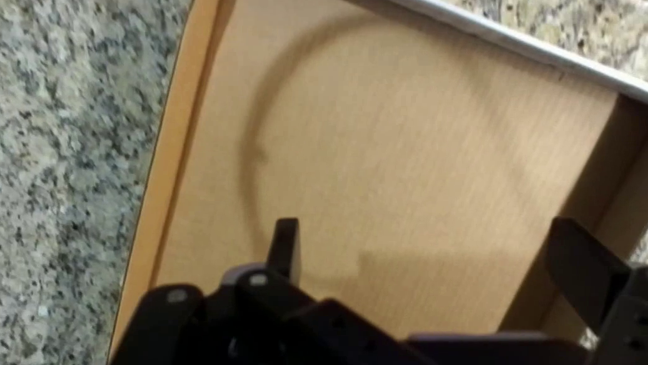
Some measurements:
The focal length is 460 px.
Distance of pixel (407, 110) from the lens? A rough figure will do. ~319 mm
Depth of pixel (633, 57) from the viewer? A rough figure will do. ~329 mm
Check: pixel (5, 104) nearer than 200 mm to camera? (yes/no) no
Estimate how far pixel (5, 104) lies from pixel (464, 291) in the physical scene. A rough figure will do. ~367 mm
depth check: pixel (464, 291) vs pixel (448, 25), which is farther pixel (464, 291)
What is the depth value of pixel (331, 218)? A rough figure will do. ~344 mm
From this vantage point, how far off is pixel (58, 291)? A rough figure will do. ~380 mm
